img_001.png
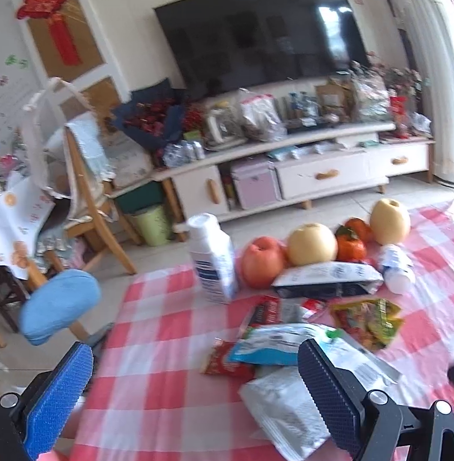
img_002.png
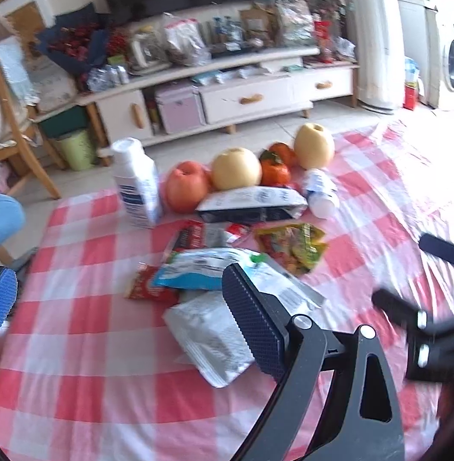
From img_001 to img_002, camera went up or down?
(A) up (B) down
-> B
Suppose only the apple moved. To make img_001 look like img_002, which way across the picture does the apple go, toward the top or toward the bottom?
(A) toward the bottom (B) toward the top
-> B
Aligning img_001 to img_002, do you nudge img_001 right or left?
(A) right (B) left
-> B
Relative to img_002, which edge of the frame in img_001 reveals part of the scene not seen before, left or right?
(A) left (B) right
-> A
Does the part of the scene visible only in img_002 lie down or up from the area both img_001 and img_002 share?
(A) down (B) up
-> A
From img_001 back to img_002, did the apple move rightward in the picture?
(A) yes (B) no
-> B
